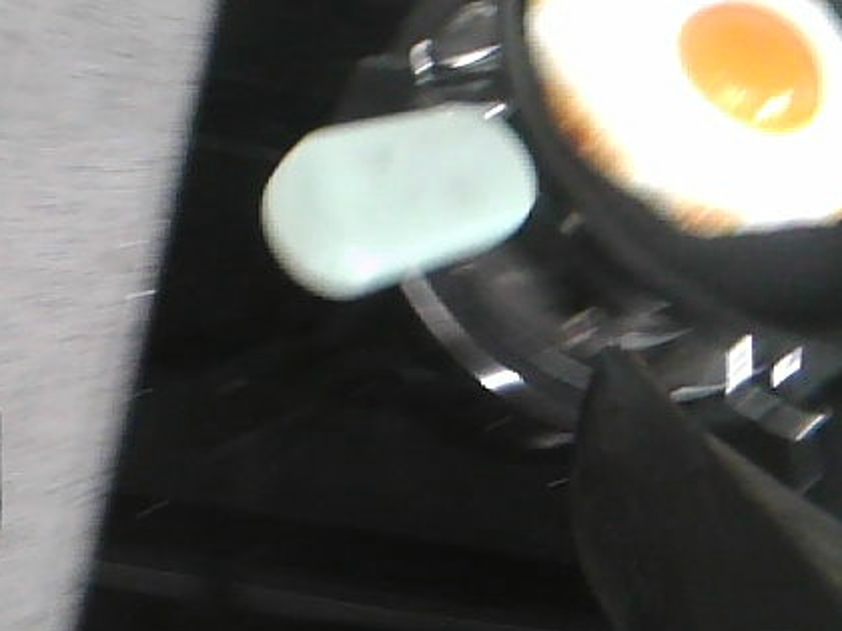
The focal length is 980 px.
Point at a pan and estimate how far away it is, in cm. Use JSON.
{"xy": [792, 263], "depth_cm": 26.7}
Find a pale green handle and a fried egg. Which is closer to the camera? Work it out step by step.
Pale green handle: pixel (397, 207), depth ≈ 19.2 cm
Fried egg: pixel (704, 71), depth ≈ 27.6 cm
Comparison: 19.2 < 27.6
Closer: pale green handle
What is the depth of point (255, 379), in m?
0.29
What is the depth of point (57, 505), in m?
0.26
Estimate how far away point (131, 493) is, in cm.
26.7
